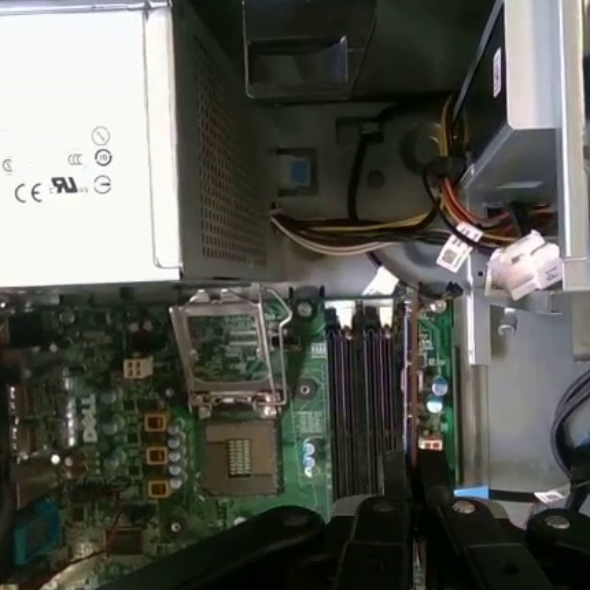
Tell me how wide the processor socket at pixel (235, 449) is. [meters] I'd put it at 0.041 m.
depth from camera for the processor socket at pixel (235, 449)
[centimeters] Approximately 29.7 cm.
